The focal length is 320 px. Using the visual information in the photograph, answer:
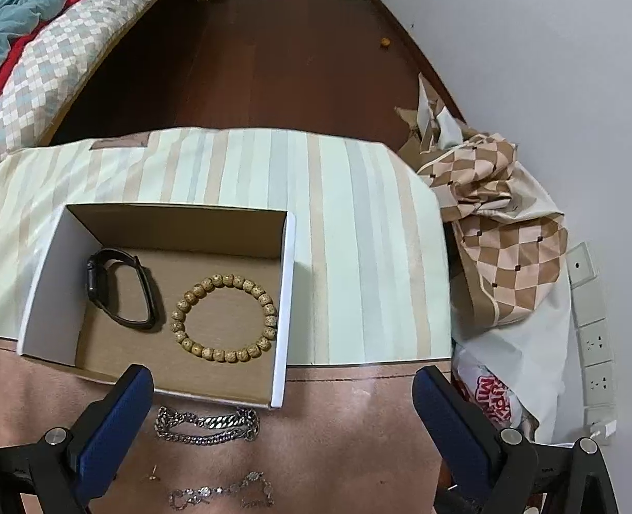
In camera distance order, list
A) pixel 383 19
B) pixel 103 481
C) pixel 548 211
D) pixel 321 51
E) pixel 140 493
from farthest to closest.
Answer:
pixel 383 19 → pixel 321 51 → pixel 548 211 → pixel 140 493 → pixel 103 481

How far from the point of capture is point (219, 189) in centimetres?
28.3

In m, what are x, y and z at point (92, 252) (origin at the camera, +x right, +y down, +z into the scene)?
(-0.190, -0.006, 0.224)

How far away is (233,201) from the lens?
28.0 cm

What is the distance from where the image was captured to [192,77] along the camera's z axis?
3.360ft

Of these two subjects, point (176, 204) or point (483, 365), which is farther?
point (483, 365)

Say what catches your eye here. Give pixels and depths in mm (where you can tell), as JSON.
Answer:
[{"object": "black watch", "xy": [122, 291], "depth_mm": 228}, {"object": "tan bead bracelet", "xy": [225, 318]}, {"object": "open cardboard box", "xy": [46, 267], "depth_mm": 165}, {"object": "small stud", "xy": [153, 474], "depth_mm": 174}, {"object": "thin silver bracelet", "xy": [222, 489]}, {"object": "heavy silver chain", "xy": [207, 425]}]

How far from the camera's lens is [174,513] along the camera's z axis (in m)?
0.16

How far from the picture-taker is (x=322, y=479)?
7.60 inches

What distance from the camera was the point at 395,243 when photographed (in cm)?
27.7

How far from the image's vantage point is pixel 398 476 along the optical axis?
0.20 meters

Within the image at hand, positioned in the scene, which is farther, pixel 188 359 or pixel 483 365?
pixel 483 365

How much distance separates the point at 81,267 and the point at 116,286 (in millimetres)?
36

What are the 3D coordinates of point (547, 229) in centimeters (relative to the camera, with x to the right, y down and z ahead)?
(48.7, -6.5, 53.7)

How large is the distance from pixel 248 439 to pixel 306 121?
3.155 feet

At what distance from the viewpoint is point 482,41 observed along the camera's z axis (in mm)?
767

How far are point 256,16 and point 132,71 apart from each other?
0.73 metres

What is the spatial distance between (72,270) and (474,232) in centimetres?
70.4
